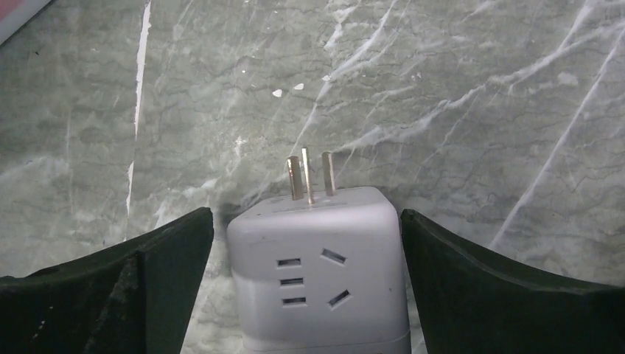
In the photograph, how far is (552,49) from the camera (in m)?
0.143

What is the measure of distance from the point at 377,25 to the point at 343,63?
2.3cm

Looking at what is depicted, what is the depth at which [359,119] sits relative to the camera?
15.1 cm

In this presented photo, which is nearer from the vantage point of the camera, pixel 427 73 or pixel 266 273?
pixel 266 273

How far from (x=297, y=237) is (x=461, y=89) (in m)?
0.105

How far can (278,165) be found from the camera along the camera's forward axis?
0.156 metres

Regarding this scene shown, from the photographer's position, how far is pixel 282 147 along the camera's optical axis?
0.508 feet

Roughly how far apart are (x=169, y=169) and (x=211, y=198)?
2.6cm

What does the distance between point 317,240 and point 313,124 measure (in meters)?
0.070

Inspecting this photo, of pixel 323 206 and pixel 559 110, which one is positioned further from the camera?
pixel 559 110

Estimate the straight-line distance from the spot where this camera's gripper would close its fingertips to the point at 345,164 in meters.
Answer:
0.031

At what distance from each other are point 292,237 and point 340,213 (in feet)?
0.054

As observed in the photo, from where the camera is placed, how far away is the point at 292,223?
3.93 inches

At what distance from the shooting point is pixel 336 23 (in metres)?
0.148

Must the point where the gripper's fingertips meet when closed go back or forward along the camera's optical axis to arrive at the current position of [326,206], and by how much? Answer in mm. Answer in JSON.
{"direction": "back", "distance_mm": 40}

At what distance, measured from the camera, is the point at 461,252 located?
0.092m

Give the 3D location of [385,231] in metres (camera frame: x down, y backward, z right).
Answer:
(0.017, -0.099, 0.021)

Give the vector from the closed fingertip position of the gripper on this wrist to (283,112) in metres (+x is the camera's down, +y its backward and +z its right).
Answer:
(-0.049, -0.004, -0.011)

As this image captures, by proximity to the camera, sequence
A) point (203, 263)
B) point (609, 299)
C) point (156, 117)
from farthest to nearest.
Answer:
point (156, 117)
point (203, 263)
point (609, 299)

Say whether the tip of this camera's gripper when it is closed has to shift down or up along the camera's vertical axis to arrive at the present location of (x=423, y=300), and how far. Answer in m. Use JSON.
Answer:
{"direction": "down", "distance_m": 0.027}

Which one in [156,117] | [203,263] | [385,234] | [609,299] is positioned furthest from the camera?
[156,117]

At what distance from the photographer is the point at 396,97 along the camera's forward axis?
0.149 m

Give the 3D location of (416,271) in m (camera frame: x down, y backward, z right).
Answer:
(0.037, -0.125, 0.039)

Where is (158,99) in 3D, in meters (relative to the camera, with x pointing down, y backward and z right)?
(-0.038, -0.157, -0.079)

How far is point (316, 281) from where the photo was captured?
0.328ft

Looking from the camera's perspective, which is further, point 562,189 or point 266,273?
point 562,189

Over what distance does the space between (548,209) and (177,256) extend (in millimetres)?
162
